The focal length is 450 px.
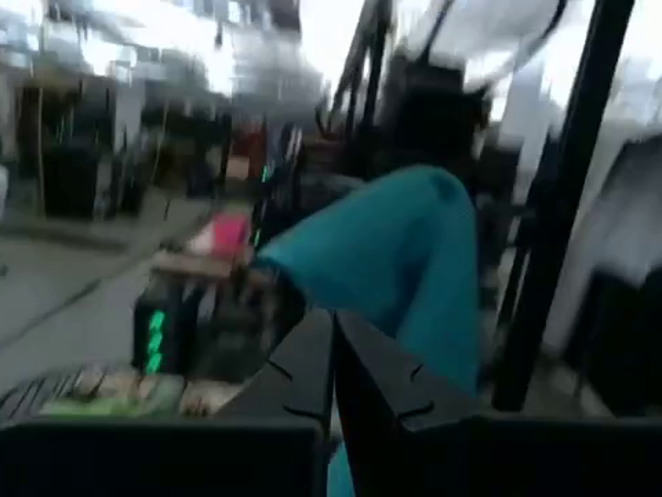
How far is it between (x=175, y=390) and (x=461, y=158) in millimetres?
542

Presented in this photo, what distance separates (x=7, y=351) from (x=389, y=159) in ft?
9.545

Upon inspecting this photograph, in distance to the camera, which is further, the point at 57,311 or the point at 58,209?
the point at 58,209

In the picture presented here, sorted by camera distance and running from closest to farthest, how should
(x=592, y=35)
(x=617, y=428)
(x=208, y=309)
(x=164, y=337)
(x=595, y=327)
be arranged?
(x=617, y=428), (x=592, y=35), (x=164, y=337), (x=208, y=309), (x=595, y=327)

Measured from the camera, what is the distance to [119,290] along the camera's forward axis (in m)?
3.608

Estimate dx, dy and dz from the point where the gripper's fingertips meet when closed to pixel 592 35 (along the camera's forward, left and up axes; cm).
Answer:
(48.7, -33.1, 29.2)

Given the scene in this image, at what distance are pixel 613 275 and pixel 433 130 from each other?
3.292 metres

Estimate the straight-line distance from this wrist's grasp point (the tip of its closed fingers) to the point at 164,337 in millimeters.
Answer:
2178

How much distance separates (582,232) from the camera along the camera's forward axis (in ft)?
11.698

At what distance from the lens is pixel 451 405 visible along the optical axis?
63 millimetres

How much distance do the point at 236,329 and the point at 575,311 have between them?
8.296 ft

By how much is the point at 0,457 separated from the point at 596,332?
3702mm

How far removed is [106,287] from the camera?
359.3 centimetres

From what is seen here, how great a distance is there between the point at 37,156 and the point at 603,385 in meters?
5.764

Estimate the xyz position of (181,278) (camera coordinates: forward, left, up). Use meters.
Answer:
(1.746, 0.601, -0.119)

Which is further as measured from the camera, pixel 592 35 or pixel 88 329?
pixel 88 329

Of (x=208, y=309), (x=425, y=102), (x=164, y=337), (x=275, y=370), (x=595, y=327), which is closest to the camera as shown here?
(x=275, y=370)

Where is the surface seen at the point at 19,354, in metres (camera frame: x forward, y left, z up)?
(2.429, 1.803, -0.613)

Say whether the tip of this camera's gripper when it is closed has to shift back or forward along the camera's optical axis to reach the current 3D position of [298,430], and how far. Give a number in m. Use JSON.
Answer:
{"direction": "back", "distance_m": 0.073}

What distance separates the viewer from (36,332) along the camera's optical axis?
268.8cm

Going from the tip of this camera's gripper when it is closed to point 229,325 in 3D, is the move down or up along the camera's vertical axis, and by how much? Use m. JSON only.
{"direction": "down", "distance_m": 0.465}

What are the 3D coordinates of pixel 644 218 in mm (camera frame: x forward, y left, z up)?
(2847, -1894, 179)

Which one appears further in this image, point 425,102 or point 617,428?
point 425,102

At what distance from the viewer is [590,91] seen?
1.999 feet

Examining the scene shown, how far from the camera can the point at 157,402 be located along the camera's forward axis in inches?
25.04

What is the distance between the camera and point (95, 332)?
2851 mm

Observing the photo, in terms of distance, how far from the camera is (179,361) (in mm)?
2209
